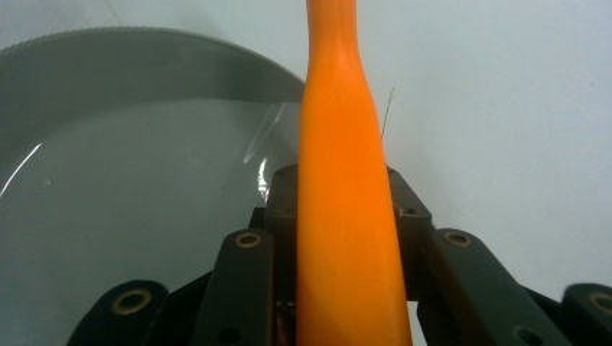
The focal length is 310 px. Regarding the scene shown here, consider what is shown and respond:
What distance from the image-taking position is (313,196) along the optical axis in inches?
3.11

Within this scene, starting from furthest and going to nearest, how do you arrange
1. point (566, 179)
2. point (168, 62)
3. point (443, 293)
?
point (168, 62), point (566, 179), point (443, 293)

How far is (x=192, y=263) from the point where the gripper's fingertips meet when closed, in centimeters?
6.5

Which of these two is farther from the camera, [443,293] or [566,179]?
[566,179]

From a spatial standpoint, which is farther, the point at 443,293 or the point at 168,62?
the point at 168,62

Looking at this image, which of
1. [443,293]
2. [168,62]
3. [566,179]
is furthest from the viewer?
[168,62]

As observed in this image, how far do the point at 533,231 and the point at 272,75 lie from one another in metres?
0.150

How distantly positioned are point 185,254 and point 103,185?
0.054m

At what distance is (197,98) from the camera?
0.169m

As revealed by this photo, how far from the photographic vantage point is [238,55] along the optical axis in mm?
183

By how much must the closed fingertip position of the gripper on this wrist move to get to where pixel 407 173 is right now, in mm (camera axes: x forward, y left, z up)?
(38, -40, 8)

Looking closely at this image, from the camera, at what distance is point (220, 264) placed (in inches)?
2.56

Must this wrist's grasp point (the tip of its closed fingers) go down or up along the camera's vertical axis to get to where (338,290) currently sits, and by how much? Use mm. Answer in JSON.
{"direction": "down", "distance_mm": 17}

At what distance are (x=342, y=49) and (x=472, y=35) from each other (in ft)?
0.473

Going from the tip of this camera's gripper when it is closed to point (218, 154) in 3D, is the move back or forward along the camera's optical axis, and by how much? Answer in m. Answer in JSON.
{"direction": "forward", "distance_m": 0.042}

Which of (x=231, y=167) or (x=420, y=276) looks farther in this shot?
(x=231, y=167)

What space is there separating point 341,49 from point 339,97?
0.058 ft

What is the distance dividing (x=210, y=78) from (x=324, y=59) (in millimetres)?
100

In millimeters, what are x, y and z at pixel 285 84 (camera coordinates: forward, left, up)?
(175, 11, 50)

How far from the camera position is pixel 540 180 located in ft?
0.490

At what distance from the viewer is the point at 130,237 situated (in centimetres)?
13.5

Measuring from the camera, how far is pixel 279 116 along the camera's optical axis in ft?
0.541

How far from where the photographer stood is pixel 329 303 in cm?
6.6

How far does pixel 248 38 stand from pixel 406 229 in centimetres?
15.9

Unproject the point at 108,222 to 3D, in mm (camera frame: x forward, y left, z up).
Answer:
(138, 87, -22)

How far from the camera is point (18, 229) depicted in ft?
0.445

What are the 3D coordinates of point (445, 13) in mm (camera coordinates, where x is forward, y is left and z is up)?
(205, -93, 106)
